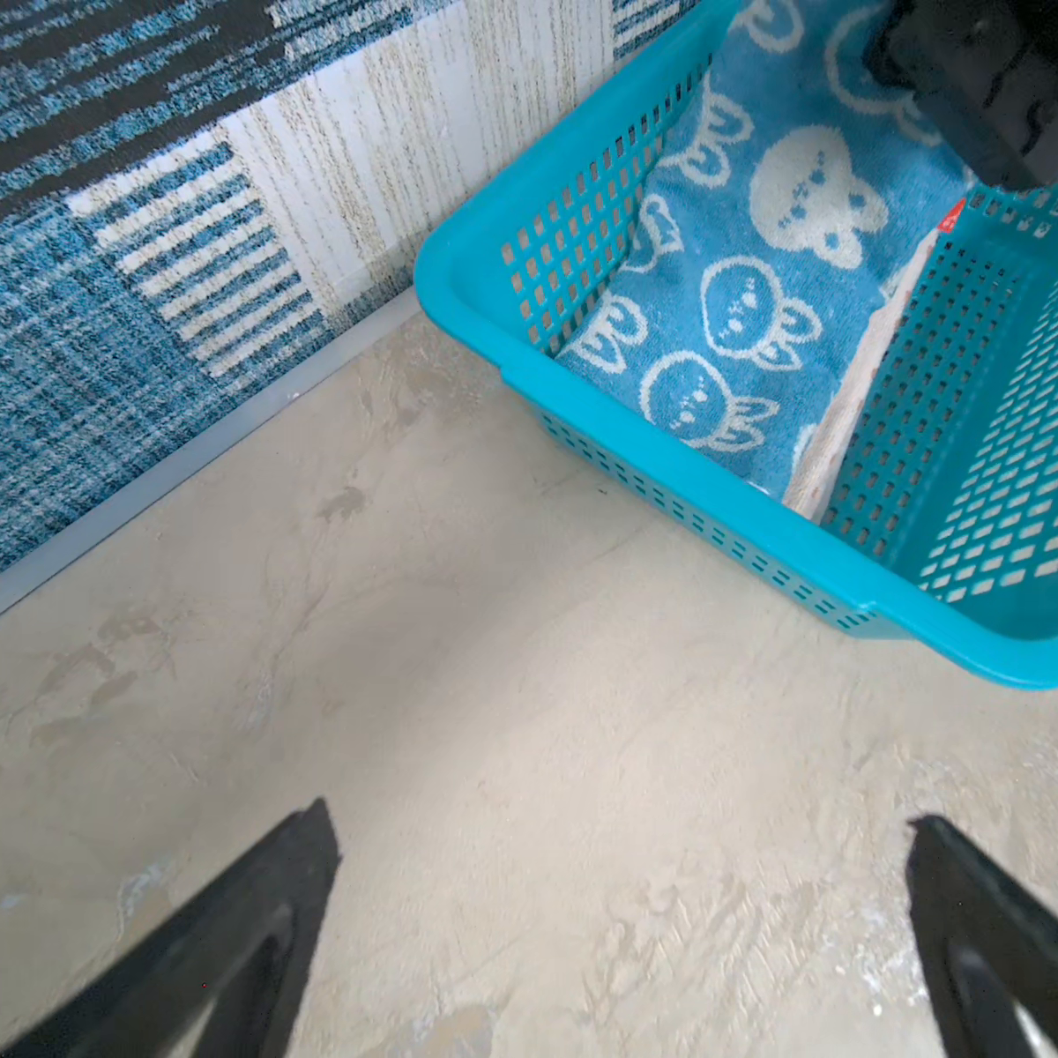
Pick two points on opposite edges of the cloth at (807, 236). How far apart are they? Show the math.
Real size: about 13.1 cm
Opposite edges: (664, 150), (893, 288)
Size in the image = sqrt((893 - 664)^2 + (288 - 150)^2) = 267 px
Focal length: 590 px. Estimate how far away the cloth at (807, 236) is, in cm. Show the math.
Depth = focal length * real size / size in the image = 590 * 13.1 / 267 = 28.9 cm
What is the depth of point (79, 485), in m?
0.311
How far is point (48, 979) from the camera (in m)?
0.216
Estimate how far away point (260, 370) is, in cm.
35.2
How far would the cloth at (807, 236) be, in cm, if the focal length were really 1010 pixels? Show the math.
Depth = focal length * real size / size in the image = 1010 * 13.1 / 267 = 49.6 cm
